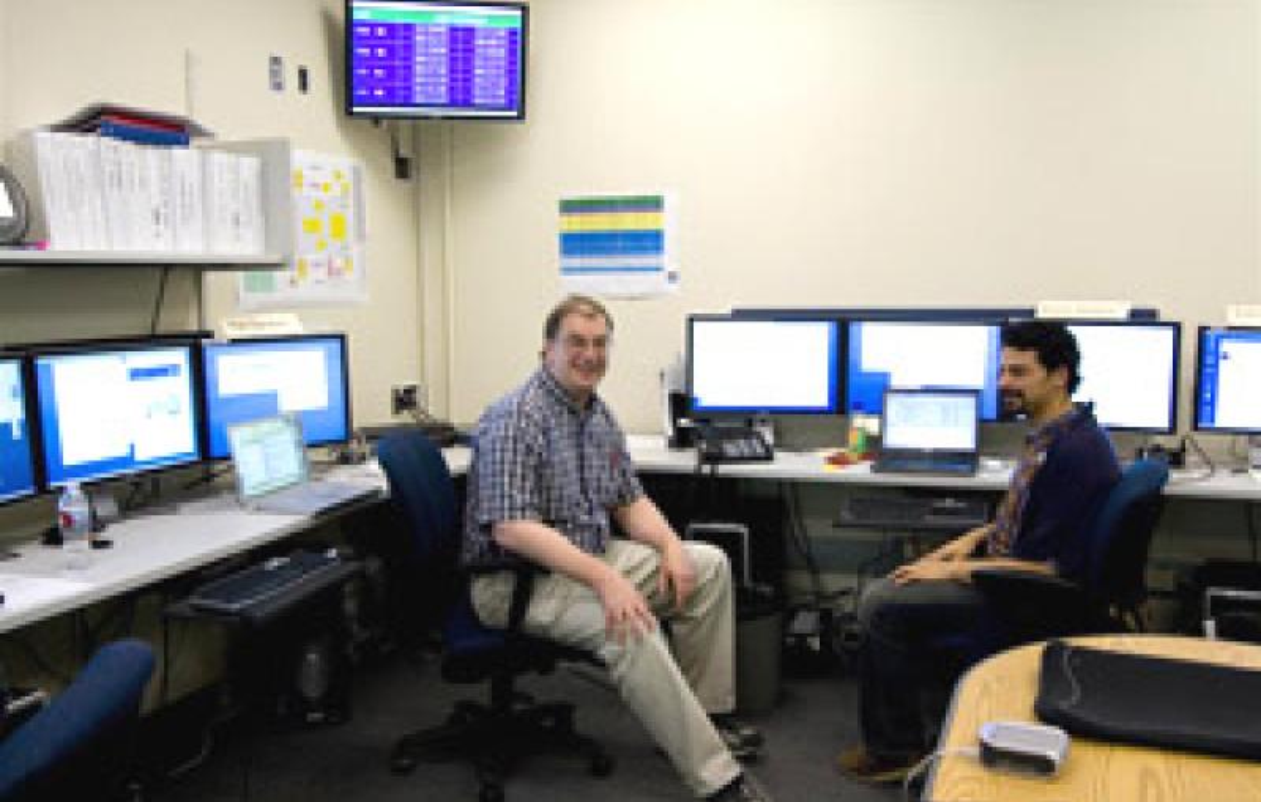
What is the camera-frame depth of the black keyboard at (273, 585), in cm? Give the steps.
Edge pixels: (195, 608), (332, 554)
Real size across the line of sight: about 33.6 cm
Size in the image = sqrt((332 - 195)^2 + (608 - 554)^2) = 147 px
Focal length: about 1100 px
Distance = focal length * real size / size in the image = 1100 * 33.6 / 147 = 251.4 cm
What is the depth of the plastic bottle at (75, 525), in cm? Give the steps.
Edge pixels: (71, 480), (77, 569)
Real size across the line of sight: about 20.5 cm
Size in the image = sqrt((77 - 71)^2 + (569 - 480)^2) = 89 px
Distance = focal length * real size / size in the image = 1100 * 20.5 / 89 = 253.4 cm
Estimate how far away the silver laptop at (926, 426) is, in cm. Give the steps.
Edge pixels: (880, 432), (979, 432)
Real size across the line of sight: about 31.6 cm
Size in the image = 979 - 880 = 99 px
Distance = focal length * real size / size in the image = 1100 * 31.6 / 99 = 351.1 cm
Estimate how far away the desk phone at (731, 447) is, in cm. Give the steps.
Edge pixels: (697, 445), (773, 445)
Real size across the line of sight: about 25.7 cm
Size in the image = 773 - 697 = 76 px
Distance = focal length * real size / size in the image = 1100 * 25.7 / 76 = 372.0 cm
